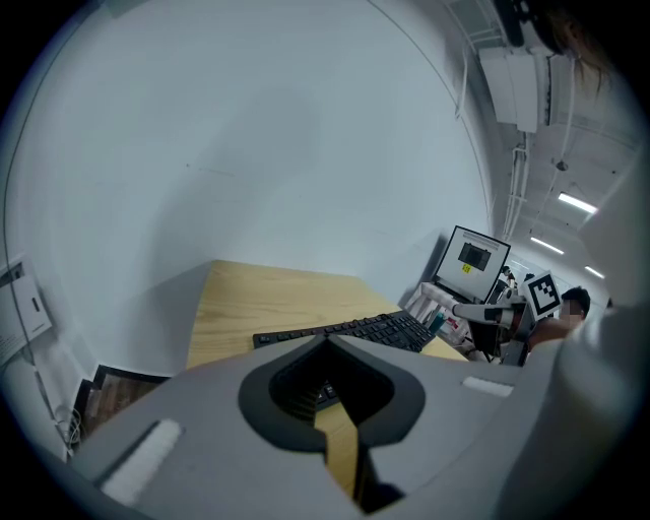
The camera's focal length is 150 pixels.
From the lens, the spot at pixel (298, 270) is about 503 mm away.
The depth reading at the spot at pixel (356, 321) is 297 mm.
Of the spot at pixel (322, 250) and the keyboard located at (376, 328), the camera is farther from the spot at pixel (322, 250).
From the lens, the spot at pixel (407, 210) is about 681 mm away.
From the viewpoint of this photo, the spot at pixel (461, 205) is 1037 mm away.
